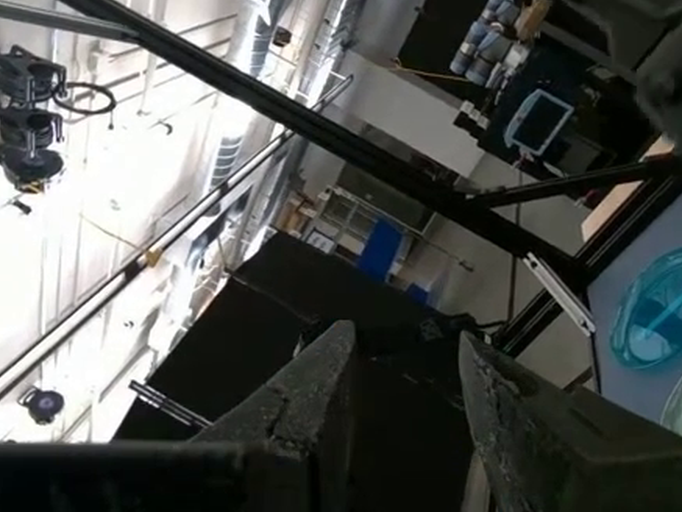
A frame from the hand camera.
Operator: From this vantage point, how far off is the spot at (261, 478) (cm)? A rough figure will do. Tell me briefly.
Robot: Along the camera's viewing axis, the spot at (261, 478) is 4 cm out.
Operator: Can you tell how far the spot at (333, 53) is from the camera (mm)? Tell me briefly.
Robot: The distance from the camera to the spot at (333, 53) is 4559 mm.
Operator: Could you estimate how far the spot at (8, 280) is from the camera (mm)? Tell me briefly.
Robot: The spot at (8, 280) lies at roughly 2842 mm from the camera.
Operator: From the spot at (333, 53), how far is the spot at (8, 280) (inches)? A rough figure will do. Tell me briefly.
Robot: Going straight from the spot at (333, 53) to the spot at (8, 280) covers 124 in.
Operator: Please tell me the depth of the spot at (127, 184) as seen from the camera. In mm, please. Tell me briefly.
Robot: The spot at (127, 184) lies at roughly 3558 mm from the camera.
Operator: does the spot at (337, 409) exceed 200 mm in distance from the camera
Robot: no
